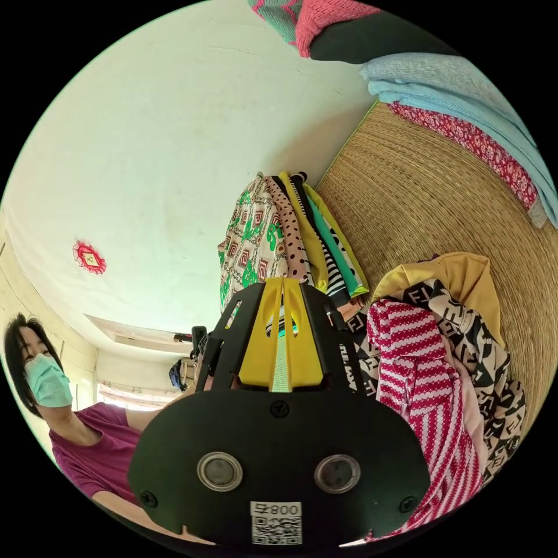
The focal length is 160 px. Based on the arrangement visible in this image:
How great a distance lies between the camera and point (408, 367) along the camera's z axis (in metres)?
0.14

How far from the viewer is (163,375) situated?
2.70m

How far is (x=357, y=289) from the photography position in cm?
25.9

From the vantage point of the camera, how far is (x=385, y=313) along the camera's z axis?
18.1 cm

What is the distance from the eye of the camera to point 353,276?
0.26 meters

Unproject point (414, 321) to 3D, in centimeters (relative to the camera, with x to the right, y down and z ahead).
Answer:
(16.8, 4.6, 15.5)

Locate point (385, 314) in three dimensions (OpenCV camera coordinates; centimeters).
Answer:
(13.8, 3.9, 18.0)

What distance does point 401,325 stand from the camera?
0.16 meters

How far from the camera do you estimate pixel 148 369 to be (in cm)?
259.1

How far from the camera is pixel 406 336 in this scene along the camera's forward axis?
15.4 cm

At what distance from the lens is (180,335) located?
1.70 m
